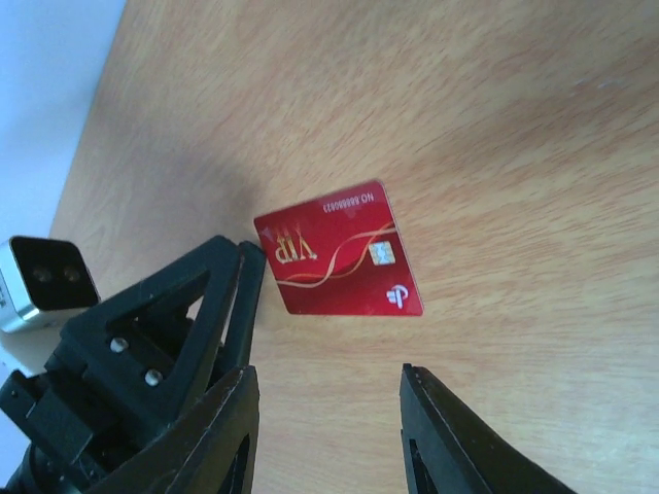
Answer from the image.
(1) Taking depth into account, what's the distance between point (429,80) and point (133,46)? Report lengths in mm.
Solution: They're about 193 millimetres apart.
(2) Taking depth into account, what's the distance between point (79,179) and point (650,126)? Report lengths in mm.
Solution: They're about 432 millimetres apart.
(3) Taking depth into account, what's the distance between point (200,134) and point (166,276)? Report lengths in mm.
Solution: They're about 83 millimetres apart.
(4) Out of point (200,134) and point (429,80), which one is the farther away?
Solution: Point (200,134) is further away.
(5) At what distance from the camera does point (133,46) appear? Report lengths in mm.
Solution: Looks like 232 millimetres.
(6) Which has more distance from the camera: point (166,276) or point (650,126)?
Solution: Point (166,276), it's more distant.
